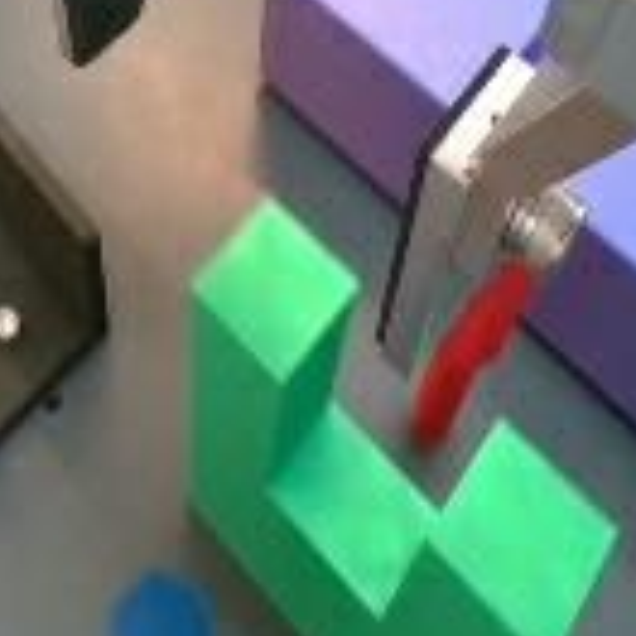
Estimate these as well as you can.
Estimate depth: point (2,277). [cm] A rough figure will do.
28 centimetres
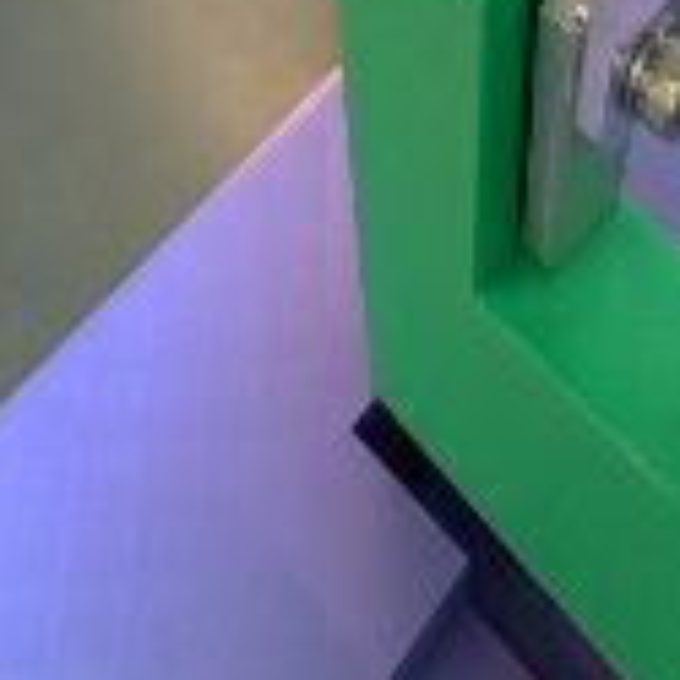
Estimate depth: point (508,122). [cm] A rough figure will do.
12 centimetres
